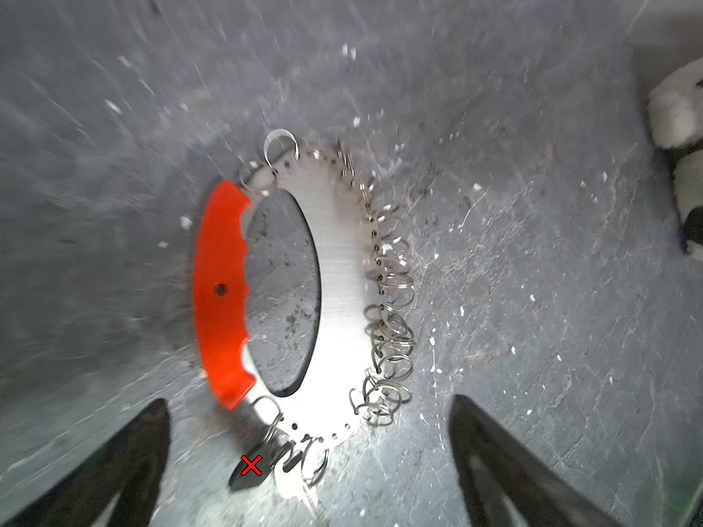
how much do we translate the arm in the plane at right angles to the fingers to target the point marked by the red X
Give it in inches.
1.2 inches left; 3.1 inches down
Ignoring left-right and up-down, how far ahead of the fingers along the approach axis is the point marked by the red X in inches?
approx. 1.2 inches
